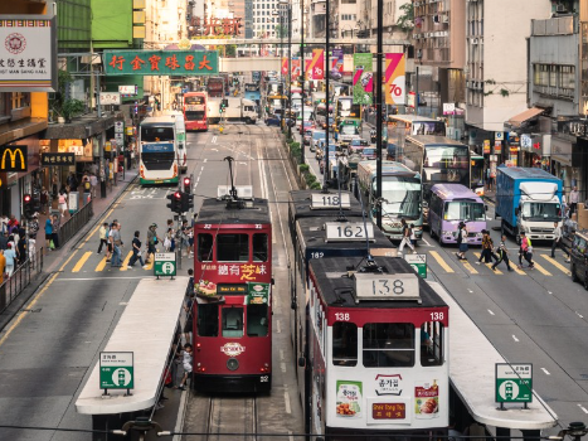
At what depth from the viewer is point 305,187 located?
240 ft

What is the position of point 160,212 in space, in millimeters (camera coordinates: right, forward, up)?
(-7117, 69207, 436)

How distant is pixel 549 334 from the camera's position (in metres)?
39.8

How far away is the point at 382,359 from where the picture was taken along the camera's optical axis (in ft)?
69.2

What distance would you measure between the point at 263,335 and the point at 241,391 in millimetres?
1473

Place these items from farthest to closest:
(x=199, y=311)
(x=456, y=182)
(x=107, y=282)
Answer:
(x=456, y=182), (x=107, y=282), (x=199, y=311)

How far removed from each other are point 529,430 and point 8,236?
36.7 metres

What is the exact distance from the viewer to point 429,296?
72.3 ft

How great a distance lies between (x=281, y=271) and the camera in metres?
51.7

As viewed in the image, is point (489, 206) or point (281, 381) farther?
point (489, 206)

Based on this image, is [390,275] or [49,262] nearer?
[390,275]

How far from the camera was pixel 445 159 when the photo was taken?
71304 mm

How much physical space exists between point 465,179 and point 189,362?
1647 inches

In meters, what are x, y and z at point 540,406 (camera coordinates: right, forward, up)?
(4.02, 21.20, -3.03)

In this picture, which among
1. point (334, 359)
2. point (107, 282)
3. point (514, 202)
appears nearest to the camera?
point (334, 359)

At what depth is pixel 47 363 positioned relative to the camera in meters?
35.5

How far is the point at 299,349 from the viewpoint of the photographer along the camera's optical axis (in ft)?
104

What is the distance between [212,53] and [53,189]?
13.2 metres

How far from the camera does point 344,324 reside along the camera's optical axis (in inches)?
837

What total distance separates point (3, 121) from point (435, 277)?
26091 mm

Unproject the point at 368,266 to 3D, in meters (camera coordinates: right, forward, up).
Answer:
(1.33, 23.20, -0.82)

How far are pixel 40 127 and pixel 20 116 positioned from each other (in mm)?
2710

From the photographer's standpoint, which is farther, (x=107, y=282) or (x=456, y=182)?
(x=456, y=182)
